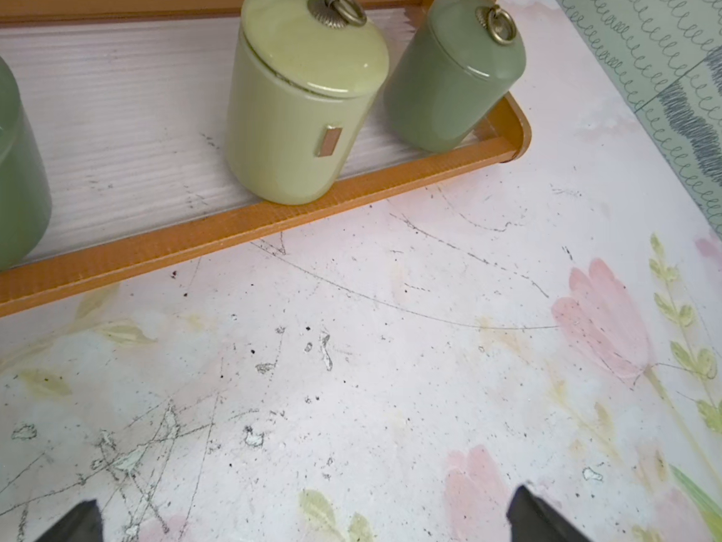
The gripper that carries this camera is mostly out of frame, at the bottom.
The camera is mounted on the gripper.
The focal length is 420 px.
the bottom green canister seen at [462, 63] left-right relation to gripper: right
TCP approach distance the bottom green canister seen at [462, 63] (cm): 23.6
the bottom green canister seen at [462, 63] up/down from approach axis (gripper frame) (cm; positive means up): +8.5
